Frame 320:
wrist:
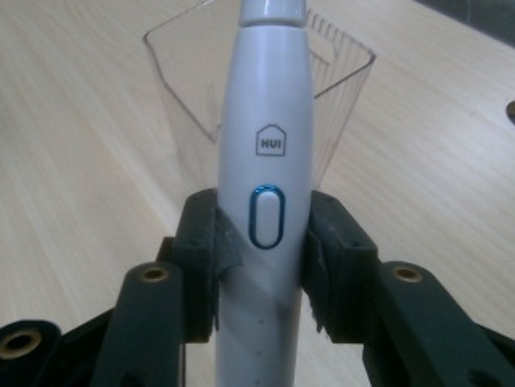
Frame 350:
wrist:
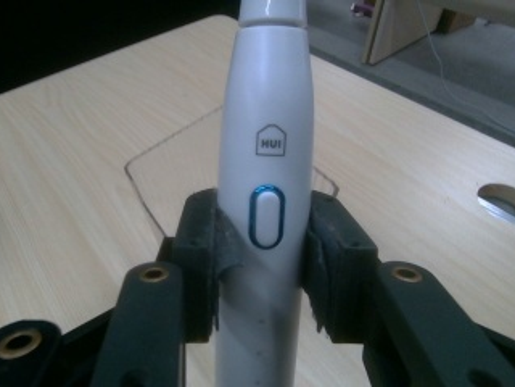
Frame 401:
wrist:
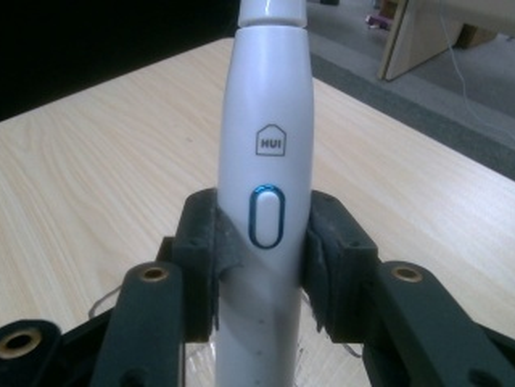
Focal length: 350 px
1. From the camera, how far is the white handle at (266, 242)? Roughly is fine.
3 inches.
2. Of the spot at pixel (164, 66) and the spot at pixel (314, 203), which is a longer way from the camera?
The spot at pixel (164, 66).
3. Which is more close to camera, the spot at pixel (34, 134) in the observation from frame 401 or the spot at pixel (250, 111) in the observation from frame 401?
The spot at pixel (250, 111) in the observation from frame 401.
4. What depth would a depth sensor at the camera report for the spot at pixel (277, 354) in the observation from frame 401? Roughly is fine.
4 inches.
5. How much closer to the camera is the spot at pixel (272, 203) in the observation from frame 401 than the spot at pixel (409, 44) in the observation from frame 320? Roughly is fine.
12 inches.
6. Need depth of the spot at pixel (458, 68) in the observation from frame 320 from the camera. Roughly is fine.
15 inches.
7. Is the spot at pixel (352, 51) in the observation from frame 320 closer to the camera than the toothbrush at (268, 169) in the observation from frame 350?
No.
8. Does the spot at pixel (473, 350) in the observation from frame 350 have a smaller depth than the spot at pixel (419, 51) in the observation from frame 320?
Yes.
